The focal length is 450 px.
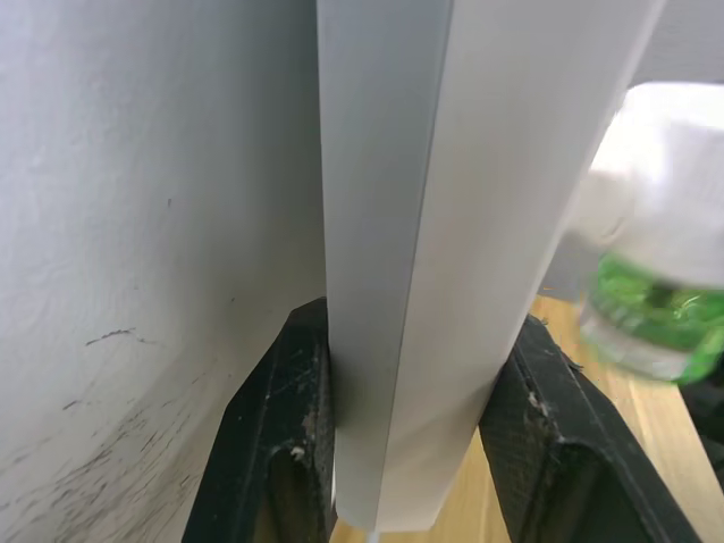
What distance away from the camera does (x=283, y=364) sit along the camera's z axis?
2.70 inches

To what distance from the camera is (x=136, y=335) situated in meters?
0.075

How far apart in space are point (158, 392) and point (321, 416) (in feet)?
0.122

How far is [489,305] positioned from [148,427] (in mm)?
67

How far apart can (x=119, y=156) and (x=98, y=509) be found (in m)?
0.061

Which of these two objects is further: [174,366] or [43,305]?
[174,366]

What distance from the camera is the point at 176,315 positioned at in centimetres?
8.2

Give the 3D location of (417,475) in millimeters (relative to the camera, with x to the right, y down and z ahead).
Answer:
(11, 41, 91)

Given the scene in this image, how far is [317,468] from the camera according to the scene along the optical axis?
62mm

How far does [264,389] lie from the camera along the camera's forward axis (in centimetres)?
6.5

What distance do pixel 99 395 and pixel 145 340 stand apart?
1.1 centimetres

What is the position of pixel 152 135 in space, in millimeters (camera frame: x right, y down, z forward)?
(-32, -21, 67)

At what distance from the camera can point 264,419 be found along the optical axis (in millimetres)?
61

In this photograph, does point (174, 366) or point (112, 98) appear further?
point (174, 366)

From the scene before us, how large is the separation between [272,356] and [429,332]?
25mm

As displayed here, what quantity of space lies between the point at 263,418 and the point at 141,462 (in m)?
0.041

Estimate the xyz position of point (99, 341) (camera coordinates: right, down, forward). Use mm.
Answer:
(-41, 11, 69)

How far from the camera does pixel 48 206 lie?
2.25 inches

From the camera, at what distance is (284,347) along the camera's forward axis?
72 millimetres

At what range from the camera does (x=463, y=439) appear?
83 millimetres
